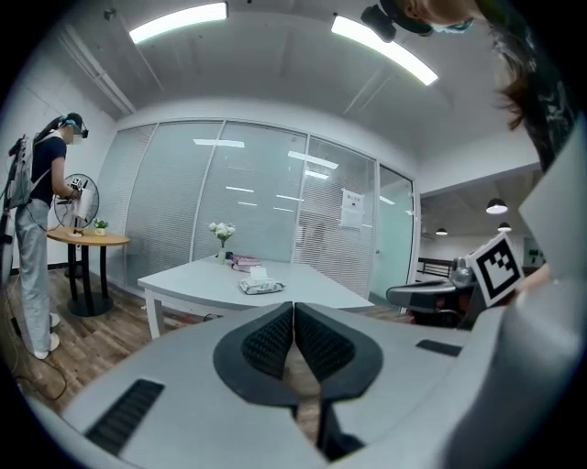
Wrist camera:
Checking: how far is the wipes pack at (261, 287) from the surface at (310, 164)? Approx. 1.55 metres.
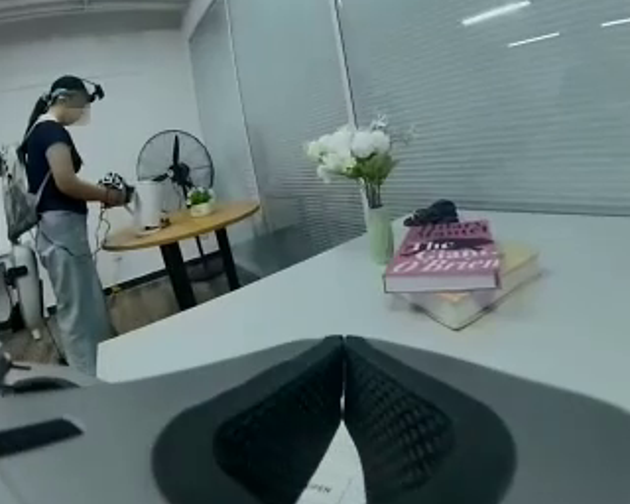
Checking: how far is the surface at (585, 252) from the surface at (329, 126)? Approx. 1.15 metres.
